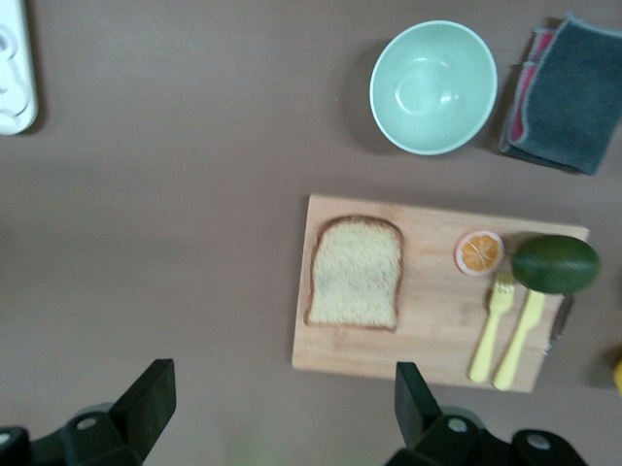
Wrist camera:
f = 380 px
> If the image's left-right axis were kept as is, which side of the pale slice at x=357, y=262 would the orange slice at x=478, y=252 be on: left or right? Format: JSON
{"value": "right"}
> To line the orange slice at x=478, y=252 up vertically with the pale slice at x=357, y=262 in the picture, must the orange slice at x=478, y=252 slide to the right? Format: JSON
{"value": "no"}
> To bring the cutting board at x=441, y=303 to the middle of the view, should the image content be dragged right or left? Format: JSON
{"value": "left"}
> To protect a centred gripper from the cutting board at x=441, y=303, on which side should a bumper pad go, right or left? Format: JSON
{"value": "right"}
